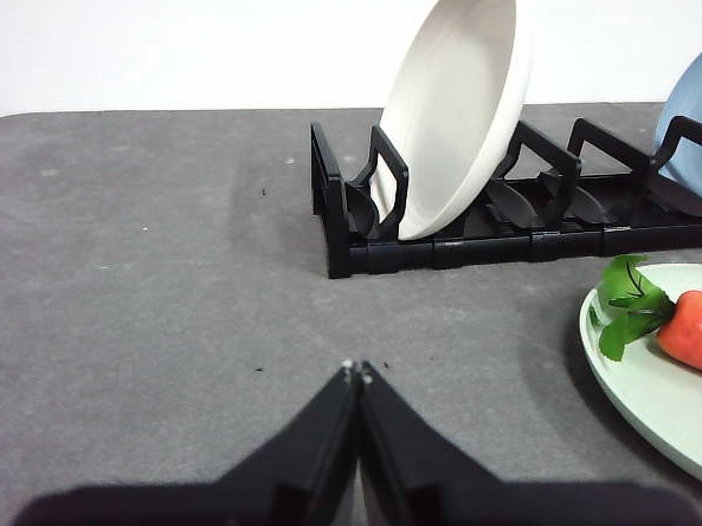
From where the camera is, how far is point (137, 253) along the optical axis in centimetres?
40.3

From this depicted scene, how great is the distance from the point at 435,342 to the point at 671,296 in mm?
157

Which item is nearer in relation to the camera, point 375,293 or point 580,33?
point 375,293

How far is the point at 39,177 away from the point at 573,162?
0.47 m

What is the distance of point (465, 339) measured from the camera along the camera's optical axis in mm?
328

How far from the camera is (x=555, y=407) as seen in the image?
11.13 inches

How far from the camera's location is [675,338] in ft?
0.98

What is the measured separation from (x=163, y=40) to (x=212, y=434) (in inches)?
22.18

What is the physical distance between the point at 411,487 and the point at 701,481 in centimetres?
23.9

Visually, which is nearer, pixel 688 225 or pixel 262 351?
pixel 262 351

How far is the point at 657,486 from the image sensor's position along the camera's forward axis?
24.3cm

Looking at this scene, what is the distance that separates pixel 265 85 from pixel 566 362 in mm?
550

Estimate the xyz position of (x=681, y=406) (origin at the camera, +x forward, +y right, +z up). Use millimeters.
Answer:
(281, 173, -75)

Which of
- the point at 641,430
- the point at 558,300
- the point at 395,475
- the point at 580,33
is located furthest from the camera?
the point at 580,33

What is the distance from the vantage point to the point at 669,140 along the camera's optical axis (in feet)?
1.63

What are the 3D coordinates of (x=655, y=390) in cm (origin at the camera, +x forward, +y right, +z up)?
(29.0, 16.5, -6.9)

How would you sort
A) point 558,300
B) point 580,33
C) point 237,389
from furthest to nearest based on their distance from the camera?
point 580,33 > point 558,300 > point 237,389

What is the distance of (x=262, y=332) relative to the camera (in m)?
0.33

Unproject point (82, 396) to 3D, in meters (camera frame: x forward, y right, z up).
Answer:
(0.281, -0.139, -0.070)

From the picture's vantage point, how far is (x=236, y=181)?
20.53 inches

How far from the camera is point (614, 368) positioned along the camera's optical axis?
0.30 metres

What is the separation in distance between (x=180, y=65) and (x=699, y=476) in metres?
0.68

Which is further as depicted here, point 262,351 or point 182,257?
point 182,257
